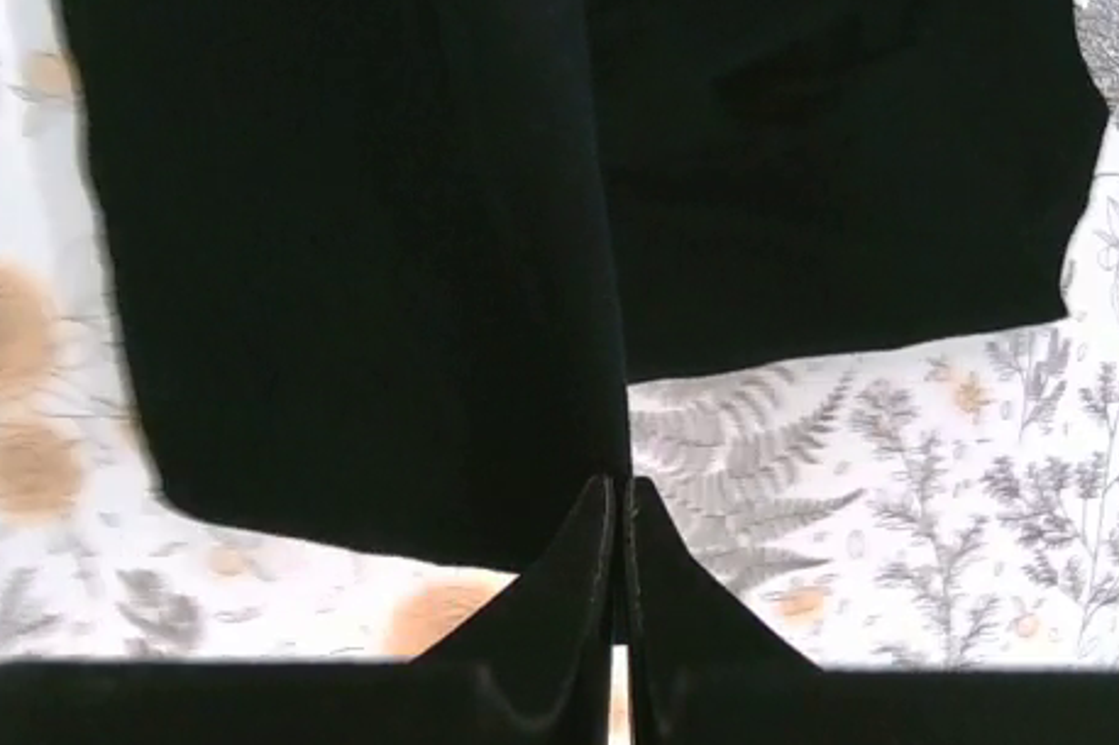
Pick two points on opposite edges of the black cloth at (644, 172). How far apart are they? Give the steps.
Real span ≈ 32.3 cm
Edge pixels: (89, 172), (1090, 172)
Apparent span = 1090 - 89 = 1001 px
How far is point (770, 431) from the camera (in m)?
0.332
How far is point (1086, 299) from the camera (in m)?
0.349
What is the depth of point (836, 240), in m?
0.318
